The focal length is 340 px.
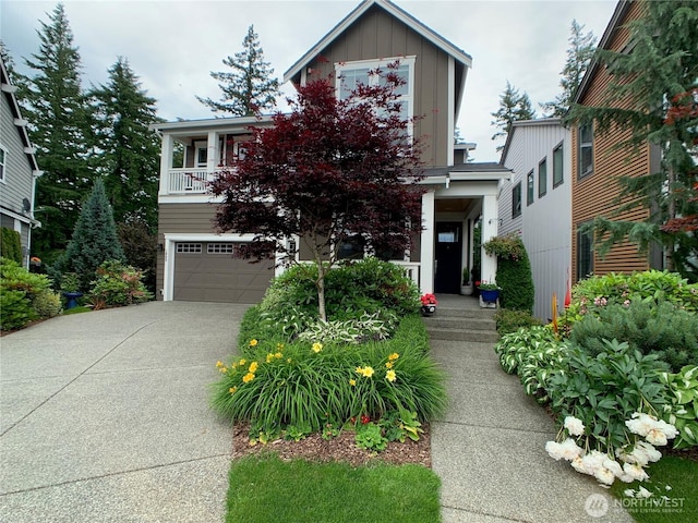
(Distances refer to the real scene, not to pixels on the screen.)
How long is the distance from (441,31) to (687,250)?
8.33 meters

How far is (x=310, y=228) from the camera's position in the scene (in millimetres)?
5238

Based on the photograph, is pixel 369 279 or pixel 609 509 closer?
pixel 609 509

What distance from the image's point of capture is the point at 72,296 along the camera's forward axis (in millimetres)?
9789

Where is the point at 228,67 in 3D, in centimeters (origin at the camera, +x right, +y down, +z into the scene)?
(-826, -1334, 2314)

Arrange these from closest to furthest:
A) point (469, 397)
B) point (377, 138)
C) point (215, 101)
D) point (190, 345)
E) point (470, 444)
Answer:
point (470, 444), point (469, 397), point (377, 138), point (190, 345), point (215, 101)

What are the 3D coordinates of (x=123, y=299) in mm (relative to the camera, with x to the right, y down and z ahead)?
(-6601, 1103, 9898)

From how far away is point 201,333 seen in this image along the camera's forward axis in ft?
21.6

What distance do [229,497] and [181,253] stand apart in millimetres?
10018

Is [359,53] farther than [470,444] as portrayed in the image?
Yes

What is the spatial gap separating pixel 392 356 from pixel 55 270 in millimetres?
12062

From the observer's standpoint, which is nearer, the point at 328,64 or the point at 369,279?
the point at 369,279

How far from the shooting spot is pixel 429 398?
3.24 m

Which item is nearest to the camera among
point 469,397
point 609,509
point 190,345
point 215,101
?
point 609,509

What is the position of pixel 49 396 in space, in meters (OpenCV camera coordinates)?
(-3.38, 1.52, 3.81)

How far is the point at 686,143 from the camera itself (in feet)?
16.0

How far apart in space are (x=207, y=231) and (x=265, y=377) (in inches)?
333

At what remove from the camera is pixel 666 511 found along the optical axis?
6.99 ft

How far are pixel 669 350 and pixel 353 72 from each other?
30.3 ft

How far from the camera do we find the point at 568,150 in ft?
29.8

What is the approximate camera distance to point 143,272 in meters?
11.5

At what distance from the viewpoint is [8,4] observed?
8.70m

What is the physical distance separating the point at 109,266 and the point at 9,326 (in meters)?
4.03
